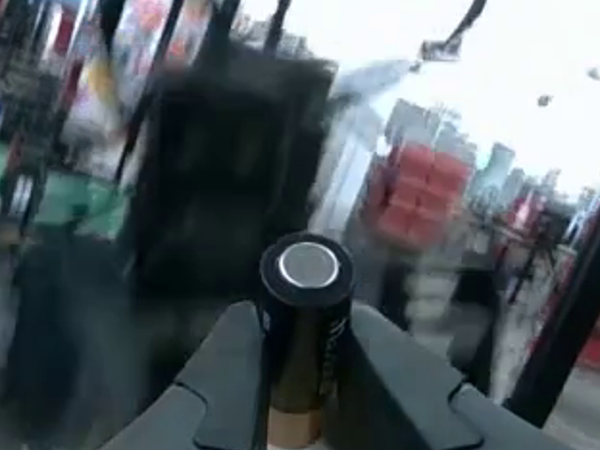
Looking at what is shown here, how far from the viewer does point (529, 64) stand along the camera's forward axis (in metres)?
3.856

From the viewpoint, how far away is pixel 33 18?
3853mm

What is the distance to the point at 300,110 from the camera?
0.676 ft

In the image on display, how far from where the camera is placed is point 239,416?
0.066 metres

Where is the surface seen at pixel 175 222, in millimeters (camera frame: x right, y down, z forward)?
(-40, -1, 198)

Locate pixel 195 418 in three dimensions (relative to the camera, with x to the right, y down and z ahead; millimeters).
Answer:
(-11, 20, 65)

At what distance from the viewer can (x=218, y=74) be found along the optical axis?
0.195 m

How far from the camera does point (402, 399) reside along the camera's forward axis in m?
0.072

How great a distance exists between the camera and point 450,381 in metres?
0.077

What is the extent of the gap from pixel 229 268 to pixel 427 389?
12.5 centimetres

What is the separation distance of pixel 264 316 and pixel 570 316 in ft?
1.959

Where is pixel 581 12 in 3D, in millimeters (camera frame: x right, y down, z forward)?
(1628, -1235, 3740)

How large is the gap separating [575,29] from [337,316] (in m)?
4.171

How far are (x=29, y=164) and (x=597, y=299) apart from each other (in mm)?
1213

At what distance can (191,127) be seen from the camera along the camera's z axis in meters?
0.199

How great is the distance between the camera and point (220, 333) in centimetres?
9.1
